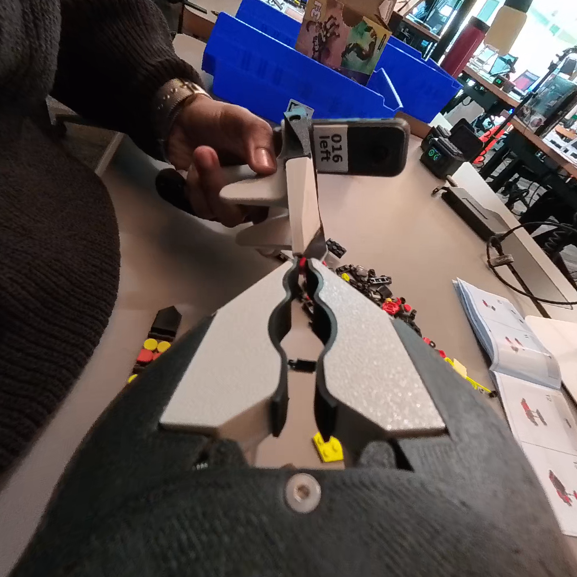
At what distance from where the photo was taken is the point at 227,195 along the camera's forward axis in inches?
7.07

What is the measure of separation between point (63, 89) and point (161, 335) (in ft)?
0.762

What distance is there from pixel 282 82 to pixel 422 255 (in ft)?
1.064

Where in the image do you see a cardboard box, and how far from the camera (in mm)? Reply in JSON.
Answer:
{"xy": [349, 12], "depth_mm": 461}

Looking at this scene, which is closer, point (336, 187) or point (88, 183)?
point (88, 183)

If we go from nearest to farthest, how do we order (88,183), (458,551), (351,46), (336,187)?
(458,551), (88,183), (336,187), (351,46)

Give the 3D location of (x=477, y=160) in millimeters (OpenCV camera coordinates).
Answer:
(1863, -1267, 2831)

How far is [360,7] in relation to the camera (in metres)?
0.484

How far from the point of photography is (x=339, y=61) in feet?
1.650

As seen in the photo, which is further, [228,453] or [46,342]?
[46,342]

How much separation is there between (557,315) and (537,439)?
0.895ft

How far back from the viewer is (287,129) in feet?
0.629

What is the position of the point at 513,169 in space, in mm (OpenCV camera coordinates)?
(1661, -877, 2103)

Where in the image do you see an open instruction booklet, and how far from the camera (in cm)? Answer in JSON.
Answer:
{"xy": [526, 374], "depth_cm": 31.6}

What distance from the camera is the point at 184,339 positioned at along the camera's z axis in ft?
0.291

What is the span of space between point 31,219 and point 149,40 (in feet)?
0.609

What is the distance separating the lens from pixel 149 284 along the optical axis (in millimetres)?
231

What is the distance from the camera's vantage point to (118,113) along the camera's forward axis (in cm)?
26.2

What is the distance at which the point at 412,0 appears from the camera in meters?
0.890
